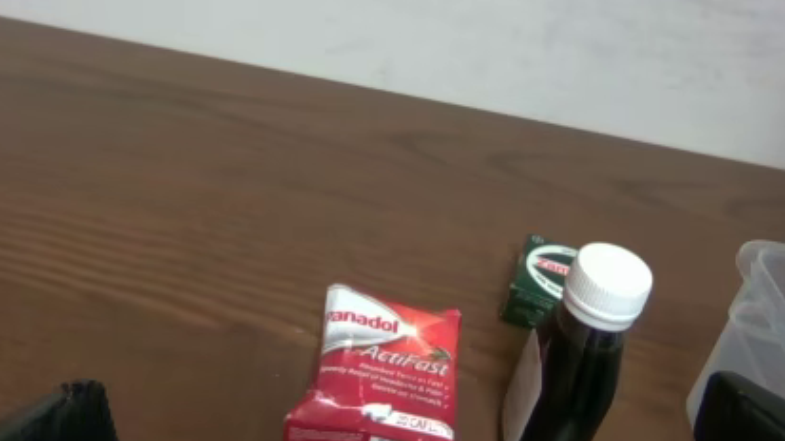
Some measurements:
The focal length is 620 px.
If you counted objects on each side of the photo's vertical midline, which side's count, right or left, would include the green Zam-Buk box located at (535,291)?
[A] right
[B] left
=> [A] right
Which side of the gripper, from the camera's view, would an incorrect description put the dark bottle located at (565,377) on, right or left?
[A] right
[B] left
=> [B] left
